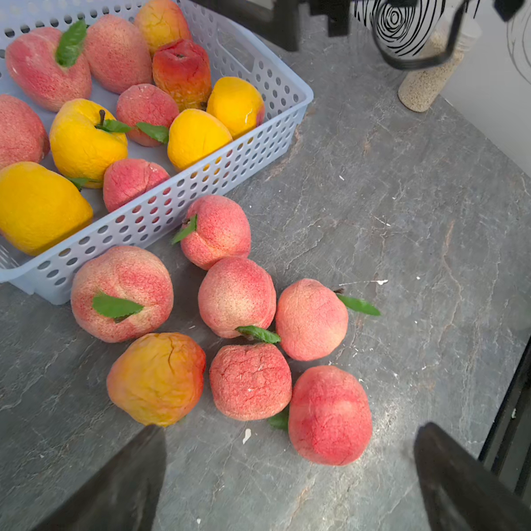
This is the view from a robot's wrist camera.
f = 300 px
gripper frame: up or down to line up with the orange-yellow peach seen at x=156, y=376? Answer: down
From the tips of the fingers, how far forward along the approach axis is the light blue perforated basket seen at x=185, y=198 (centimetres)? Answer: 22.7 centimetres
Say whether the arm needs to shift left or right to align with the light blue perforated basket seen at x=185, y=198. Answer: left
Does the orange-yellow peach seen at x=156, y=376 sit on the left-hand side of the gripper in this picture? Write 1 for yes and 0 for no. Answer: 1
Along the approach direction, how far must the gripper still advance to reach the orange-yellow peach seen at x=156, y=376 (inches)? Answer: 3.6 inches
